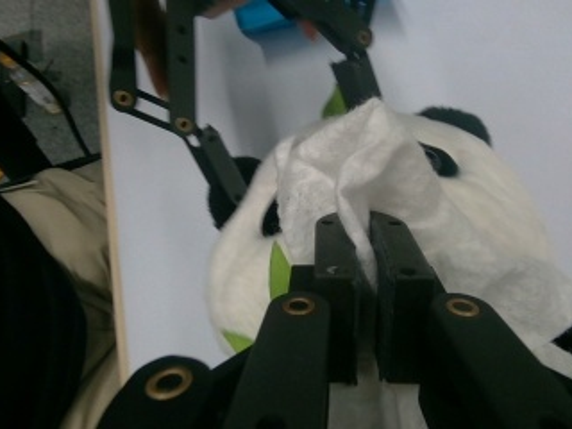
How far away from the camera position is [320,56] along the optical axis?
0.290m

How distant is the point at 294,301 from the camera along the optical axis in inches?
2.89

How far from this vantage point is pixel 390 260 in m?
0.080

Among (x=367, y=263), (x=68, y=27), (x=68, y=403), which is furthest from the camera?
(x=68, y=27)

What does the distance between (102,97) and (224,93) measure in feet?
0.312

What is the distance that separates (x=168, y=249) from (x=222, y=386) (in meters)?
0.193

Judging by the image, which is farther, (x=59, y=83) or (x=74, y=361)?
(x=59, y=83)

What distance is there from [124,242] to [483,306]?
0.750 feet

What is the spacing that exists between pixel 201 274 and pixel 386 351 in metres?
0.173

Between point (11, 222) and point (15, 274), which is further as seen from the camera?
point (11, 222)

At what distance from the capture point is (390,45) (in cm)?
28.7

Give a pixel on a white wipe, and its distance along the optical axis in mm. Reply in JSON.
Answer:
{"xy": [360, 170], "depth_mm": 100}

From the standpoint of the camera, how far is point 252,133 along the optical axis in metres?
0.270

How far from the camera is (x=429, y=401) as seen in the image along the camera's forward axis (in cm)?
7.1

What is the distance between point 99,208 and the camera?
15.10 inches

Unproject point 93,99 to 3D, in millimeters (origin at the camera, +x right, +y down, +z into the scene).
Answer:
(-574, -347, 1212)

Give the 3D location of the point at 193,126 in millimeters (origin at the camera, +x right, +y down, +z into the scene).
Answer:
(-36, -35, 158)

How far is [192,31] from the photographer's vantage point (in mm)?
148
